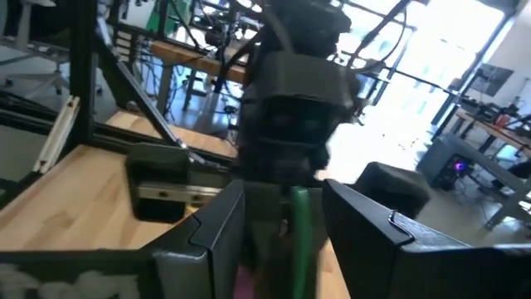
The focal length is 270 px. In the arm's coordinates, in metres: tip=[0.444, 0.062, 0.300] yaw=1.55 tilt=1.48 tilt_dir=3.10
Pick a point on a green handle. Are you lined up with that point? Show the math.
Green handle: at (299, 223)
Spot straight below the gripper: (261, 265)
Gap right in the picture ≈ 0.014 m
Gap up in the picture ≈ 0.013 m
Picture right, in the arm's axes = (cos(yaw), sin(yaw)) = (cos(1.55), sin(1.55)) = (0.021, 1.000)
Picture up, in the arm's axes = (-sin(yaw), cos(yaw)) = (-1.000, 0.021)
Move = gap right * picture right + gap up * picture up = 0.014 * (0.021, 1.000) + 0.013 * (-1.000, 0.021) = (-0.013, 0.014) m
New position = tip + move = (0.444, 0.062) + (-0.013, 0.014) = (0.431, 0.076) m
Length of the move = sqrt((-0.013)^2 + 0.014^2) = 0.019 m
Lined up (within 0.02 m)? 0.019 < 0.02, so yes
